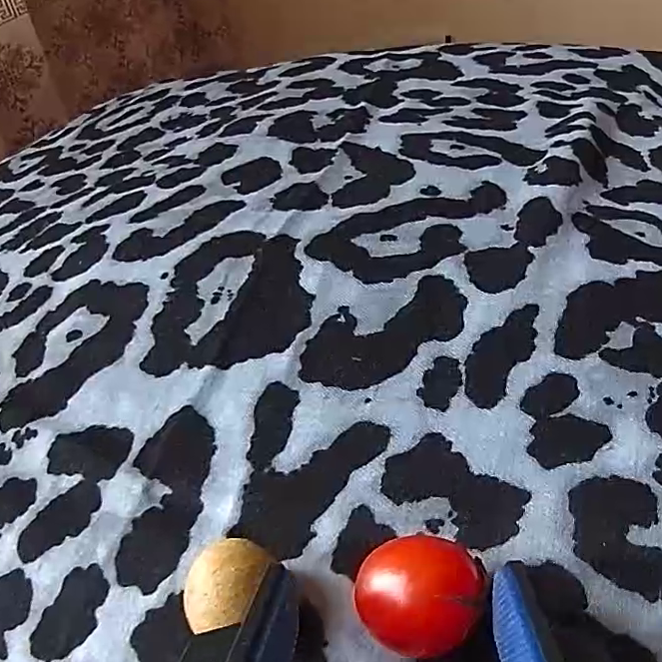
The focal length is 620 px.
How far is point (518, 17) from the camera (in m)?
1.251
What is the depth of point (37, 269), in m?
0.274
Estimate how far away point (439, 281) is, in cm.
21.0
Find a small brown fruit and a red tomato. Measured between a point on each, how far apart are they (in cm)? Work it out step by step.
Small brown fruit: pixel (226, 576), depth ≈ 13.2 cm
Red tomato: pixel (419, 585), depth ≈ 12.5 cm
Difference across the image ≈ 4.3 cm
Depth difference = 13.2 - 12.5 = 0.7 cm
Distance = sqrt(difference across the image^2 + depth difference^2) = sqrt(4.3^2 + 0.7^2) = 4.4 cm
